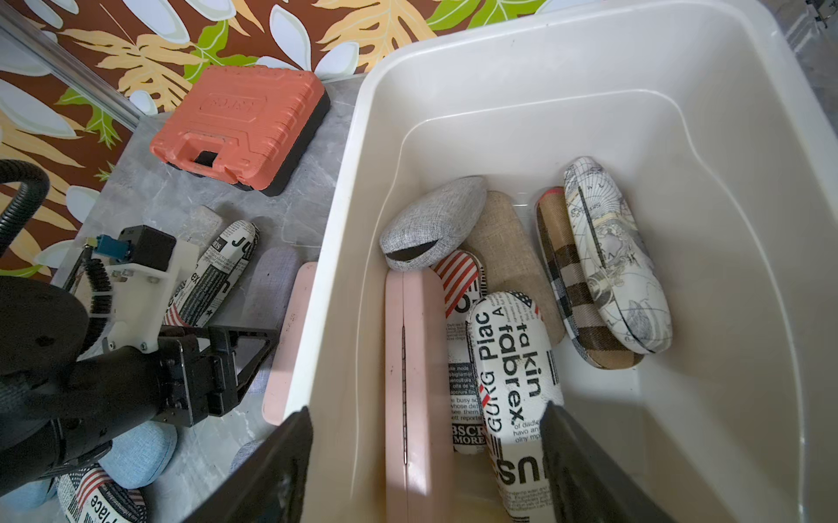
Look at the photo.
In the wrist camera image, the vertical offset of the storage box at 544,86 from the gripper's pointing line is 9.9 centimetres up.
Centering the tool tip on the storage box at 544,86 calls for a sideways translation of 9.1 centimetres to the right.
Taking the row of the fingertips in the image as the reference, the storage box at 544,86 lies above it.
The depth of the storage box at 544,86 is 21.5 centimetres.
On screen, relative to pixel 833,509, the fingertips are higher.
